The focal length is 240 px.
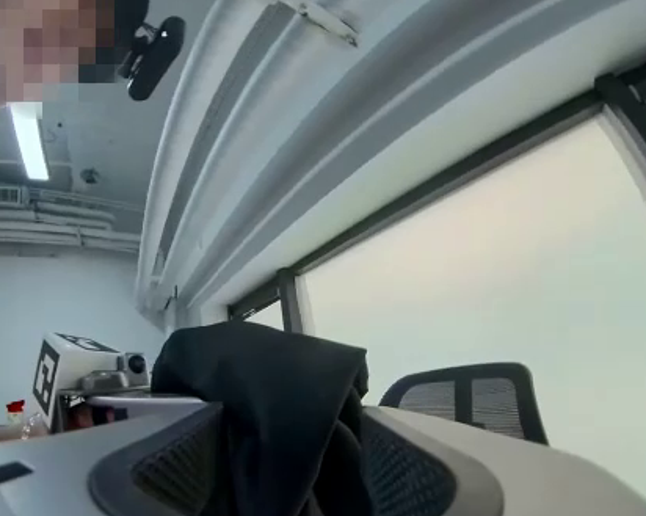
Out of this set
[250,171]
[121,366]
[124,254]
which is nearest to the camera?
[121,366]

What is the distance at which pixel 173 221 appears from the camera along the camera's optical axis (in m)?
2.628

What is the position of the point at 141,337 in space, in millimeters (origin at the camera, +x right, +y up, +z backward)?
(-2109, -885, -2182)

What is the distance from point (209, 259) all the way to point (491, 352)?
1.813 metres

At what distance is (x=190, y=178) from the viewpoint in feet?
7.050

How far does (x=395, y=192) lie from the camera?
0.952m

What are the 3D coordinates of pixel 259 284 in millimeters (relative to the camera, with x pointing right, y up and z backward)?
(-471, -193, -1707)

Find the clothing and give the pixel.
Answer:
(261, 497)

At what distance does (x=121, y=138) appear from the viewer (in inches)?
67.86

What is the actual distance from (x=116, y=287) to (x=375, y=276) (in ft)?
9.508

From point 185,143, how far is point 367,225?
0.822 meters

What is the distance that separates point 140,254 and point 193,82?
128.1cm

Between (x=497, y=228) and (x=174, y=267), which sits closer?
(x=497, y=228)

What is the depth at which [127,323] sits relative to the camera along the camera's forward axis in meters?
2.130

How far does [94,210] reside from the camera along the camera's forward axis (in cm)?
203.1

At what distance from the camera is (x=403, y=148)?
28.14 inches

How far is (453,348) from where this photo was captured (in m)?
0.796

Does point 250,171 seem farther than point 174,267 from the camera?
No
